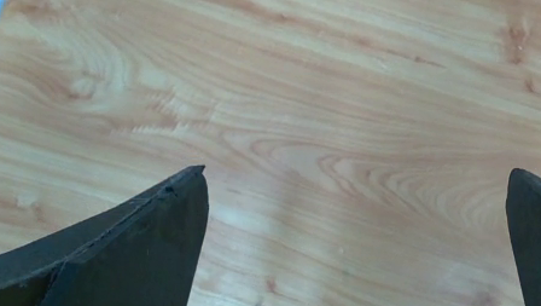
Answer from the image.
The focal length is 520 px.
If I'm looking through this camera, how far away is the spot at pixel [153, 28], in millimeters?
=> From where the picture was taken, the spot at pixel [153, 28] is about 346 mm away.
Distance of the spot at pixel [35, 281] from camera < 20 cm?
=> yes
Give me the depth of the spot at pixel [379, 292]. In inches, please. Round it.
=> The distance between the lens and the spot at pixel [379, 292] is 12 in.
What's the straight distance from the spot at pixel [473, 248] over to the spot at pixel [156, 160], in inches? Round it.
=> The distance separating the spot at pixel [473, 248] and the spot at pixel [156, 160] is roughly 8 in.
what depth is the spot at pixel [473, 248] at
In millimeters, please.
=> Along the camera's viewing axis, the spot at pixel [473, 248] is 313 mm out.
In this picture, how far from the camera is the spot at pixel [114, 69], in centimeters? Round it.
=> Seen from the camera, the spot at pixel [114, 69] lies at a depth of 35 cm.
